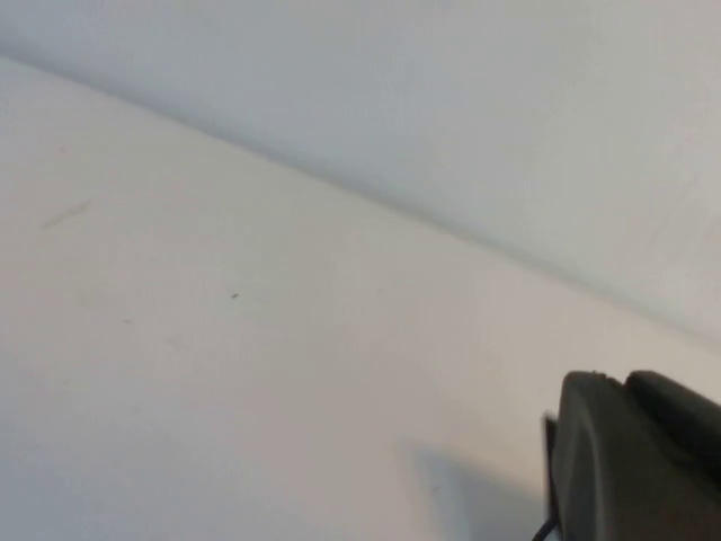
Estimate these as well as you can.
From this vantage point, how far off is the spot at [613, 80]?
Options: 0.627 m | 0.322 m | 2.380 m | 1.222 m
0.627 m
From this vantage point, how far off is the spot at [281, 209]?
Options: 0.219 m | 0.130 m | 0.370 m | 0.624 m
0.624 m
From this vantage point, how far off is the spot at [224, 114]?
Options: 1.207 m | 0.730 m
0.730 m
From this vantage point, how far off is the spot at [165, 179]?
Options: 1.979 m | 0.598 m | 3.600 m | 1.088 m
0.598 m
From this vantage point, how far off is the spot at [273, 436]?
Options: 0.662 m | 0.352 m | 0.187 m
0.352 m
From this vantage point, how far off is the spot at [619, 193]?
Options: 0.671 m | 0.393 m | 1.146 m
0.671 m
